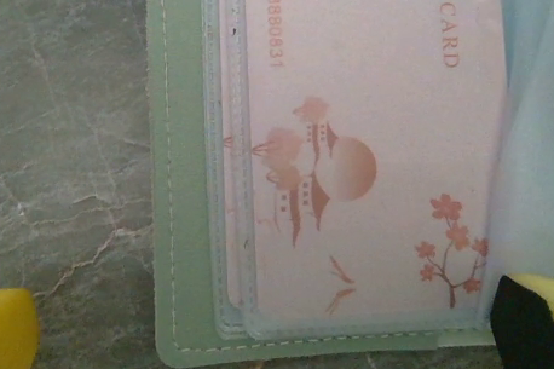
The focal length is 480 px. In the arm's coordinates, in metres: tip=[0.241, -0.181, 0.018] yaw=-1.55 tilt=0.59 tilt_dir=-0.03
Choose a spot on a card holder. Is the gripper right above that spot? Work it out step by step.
Card holder: at (166, 196)
Spot straight below the gripper: (262, 297)
Error right in the picture ≈ -0.021 m
Error up in the picture ≈ 0.020 m
Picture right, in the arm's axes = (cos(yaw), sin(yaw)) = (cos(-1.55), sin(-1.55)) = (0.021, -1.000)
Picture up, in the arm's axes = (-sin(yaw), cos(yaw)) = (1.000, 0.021)
Move = error right · picture right + error up · picture up = -0.021 · (0.021, -1.000) + 0.020 · (1.000, 0.021) = (0.020, 0.021) m
Target = tip + move = (0.241, -0.181) + (0.020, 0.021) = (0.261, -0.160) m
Distance to move = √(0.020² + 0.021²) = 0.029 m
Lined up (within 0.02 m)? 0.029 ≥ 0.02, so no
